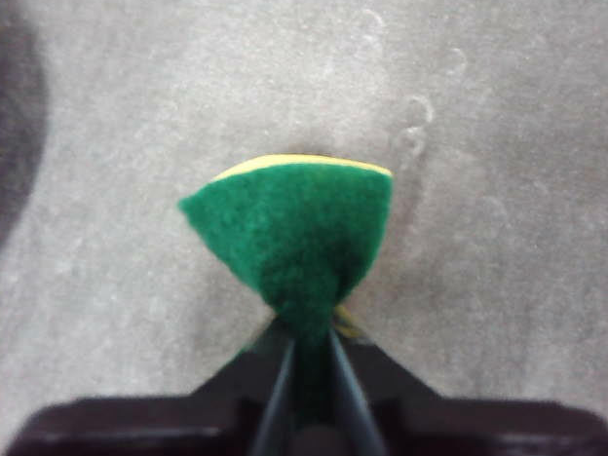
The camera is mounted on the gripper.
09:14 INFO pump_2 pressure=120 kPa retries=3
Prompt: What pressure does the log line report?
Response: The log line reports a pressure of 120 kPa.

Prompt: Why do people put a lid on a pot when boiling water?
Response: A lid keeps the heat in, so the water boils faster.

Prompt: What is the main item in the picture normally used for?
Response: Cleaning or scrubbing

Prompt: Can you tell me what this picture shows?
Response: A soft green item with a yellow edge, which looks like a sponge or scrubbing cloth, is pinched between dark gripper fingers over a grey surface.

Prompt: Give me the direct distance from the spot at x=389, y=146 to the cloth at x=295, y=230.
Response: Approx. 6.4 centimeters

Prompt: What is the true 3D distance from the spot at x=513, y=415 to the spot at x=430, y=177?
Response: Approx. 11.1 centimeters

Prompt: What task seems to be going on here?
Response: The gripper seems to be picking up or holding a sponge-like item.

Prompt: Distance of the spot at x=430, y=177 from the lens?
Response: Approx. 15.7 centimeters

